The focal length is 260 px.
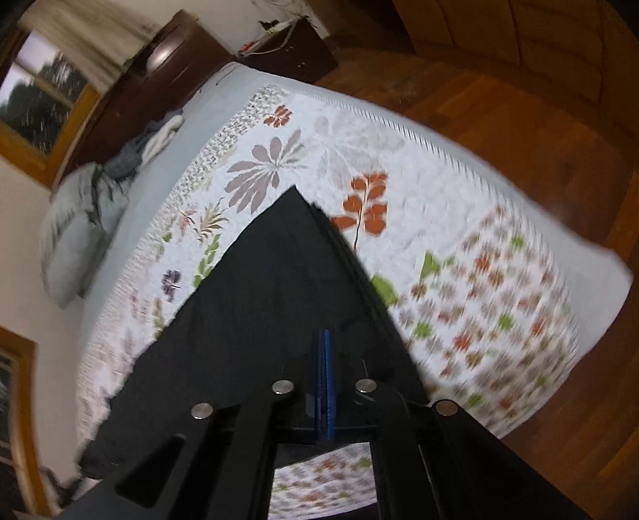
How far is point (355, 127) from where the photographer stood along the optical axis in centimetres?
30.6

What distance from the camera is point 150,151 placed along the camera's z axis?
106.5 cm

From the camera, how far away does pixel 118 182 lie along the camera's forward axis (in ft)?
3.861

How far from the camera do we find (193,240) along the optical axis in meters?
0.439

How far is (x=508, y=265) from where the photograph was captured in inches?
6.13

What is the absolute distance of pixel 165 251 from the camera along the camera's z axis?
522 millimetres

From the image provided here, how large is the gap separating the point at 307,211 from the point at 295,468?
0.868 ft

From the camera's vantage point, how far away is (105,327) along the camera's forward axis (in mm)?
718

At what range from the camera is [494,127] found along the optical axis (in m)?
0.704

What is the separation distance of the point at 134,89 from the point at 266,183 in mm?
1763

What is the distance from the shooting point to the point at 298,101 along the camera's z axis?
1.408ft

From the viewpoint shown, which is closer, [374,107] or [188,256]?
[374,107]

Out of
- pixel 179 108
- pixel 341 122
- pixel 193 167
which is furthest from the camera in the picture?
pixel 179 108

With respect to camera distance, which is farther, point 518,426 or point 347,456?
point 347,456

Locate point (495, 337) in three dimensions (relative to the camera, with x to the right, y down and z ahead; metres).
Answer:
(0.124, 0.054, 0.147)

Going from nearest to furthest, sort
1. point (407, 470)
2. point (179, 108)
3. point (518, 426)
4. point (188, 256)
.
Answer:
point (407, 470) → point (518, 426) → point (188, 256) → point (179, 108)

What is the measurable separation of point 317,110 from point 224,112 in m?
0.489

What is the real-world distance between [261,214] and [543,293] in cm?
30.7

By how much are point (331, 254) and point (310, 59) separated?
1.733 meters

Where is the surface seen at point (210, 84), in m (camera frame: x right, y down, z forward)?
(-0.639, -1.032, 1.164)

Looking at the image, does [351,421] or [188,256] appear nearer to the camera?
[351,421]

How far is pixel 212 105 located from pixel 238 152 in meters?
0.619

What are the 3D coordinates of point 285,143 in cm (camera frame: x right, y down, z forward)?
(-5.5, -18.6, 38.4)
